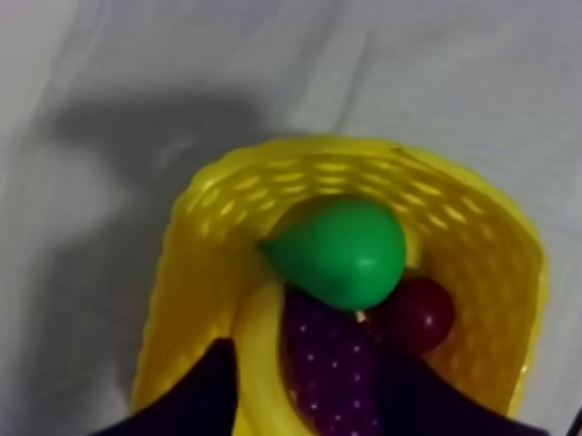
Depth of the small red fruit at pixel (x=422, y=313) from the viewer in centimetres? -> Somewhere near 27.1 cm.
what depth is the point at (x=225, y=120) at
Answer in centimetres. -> Roughly 33.4 cm from the viewpoint.
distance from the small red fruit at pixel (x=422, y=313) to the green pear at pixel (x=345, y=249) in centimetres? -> I'd say 6.6 cm.
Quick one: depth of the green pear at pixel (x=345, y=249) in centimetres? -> Somewhere near 26.2 cm.
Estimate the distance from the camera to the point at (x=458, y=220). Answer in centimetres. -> 25.0 cm or so.
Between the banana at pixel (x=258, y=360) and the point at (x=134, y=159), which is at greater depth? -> The point at (x=134, y=159) lies farther out.
